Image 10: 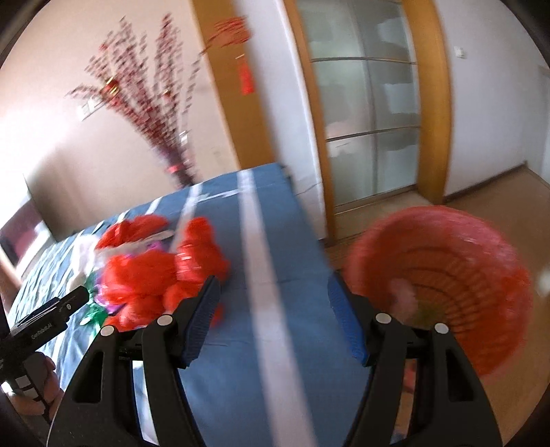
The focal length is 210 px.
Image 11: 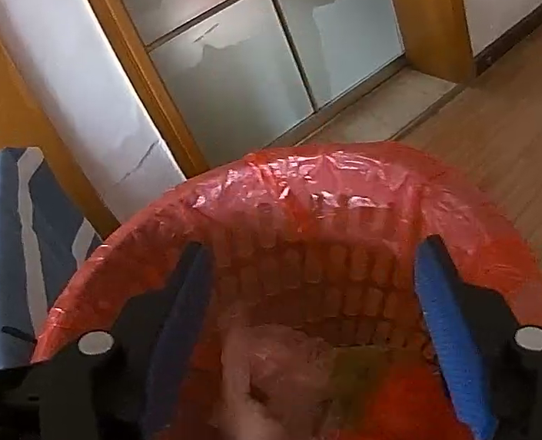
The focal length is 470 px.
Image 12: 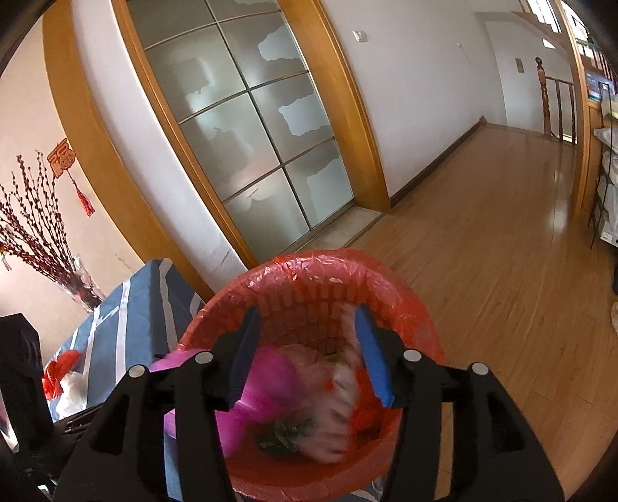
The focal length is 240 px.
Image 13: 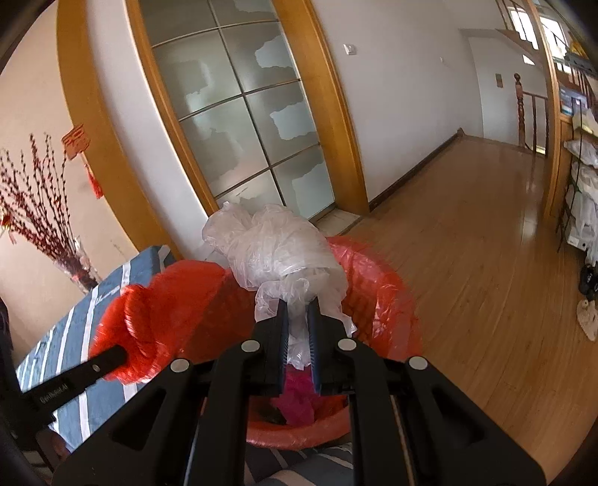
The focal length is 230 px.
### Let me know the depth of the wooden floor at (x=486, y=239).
1125 mm

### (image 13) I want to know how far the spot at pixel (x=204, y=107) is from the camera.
1051 mm

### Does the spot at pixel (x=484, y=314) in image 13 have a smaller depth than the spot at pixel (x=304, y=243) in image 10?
nope

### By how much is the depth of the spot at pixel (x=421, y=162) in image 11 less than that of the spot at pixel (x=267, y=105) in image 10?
537 mm

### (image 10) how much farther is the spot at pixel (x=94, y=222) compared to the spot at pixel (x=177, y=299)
737 mm

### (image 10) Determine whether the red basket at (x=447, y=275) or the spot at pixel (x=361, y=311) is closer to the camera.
the spot at pixel (x=361, y=311)

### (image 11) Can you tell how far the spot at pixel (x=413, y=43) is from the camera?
1606 mm

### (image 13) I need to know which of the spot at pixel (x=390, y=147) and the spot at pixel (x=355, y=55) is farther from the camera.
the spot at pixel (x=390, y=147)

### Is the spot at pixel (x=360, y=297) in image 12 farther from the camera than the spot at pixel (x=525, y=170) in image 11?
nope

